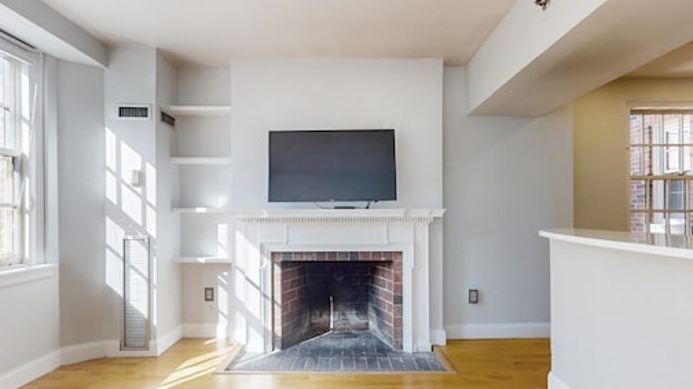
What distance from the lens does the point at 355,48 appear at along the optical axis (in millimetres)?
3449

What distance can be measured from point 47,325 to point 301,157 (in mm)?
2255

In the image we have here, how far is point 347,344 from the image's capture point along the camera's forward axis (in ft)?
11.7

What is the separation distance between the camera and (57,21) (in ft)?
9.32

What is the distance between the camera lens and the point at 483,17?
9.57 feet

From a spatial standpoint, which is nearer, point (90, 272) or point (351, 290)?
point (90, 272)

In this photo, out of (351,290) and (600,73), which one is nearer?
(600,73)

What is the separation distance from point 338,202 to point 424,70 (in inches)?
53.4

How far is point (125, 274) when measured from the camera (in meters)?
3.33

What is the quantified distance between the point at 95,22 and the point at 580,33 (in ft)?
10.1

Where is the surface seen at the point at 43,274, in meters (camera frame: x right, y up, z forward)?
(-2.19, -0.58, 3.01)

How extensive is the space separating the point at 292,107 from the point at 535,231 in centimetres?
247

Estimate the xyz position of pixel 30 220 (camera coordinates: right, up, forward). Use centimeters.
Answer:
(-229, -19, 305)

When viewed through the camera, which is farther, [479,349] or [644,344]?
[479,349]

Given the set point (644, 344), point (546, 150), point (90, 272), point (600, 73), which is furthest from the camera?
point (546, 150)

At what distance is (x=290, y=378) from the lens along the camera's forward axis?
2.84 meters

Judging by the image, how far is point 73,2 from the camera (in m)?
2.71

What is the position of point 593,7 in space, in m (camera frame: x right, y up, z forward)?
(1.09, 0.82, 1.89)

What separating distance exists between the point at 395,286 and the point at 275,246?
3.48ft

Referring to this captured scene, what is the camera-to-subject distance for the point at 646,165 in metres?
4.32

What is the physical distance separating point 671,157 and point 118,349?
5.50 m

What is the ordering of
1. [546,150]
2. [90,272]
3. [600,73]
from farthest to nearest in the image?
[546,150] → [90,272] → [600,73]

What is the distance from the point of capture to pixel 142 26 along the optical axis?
10.1 ft
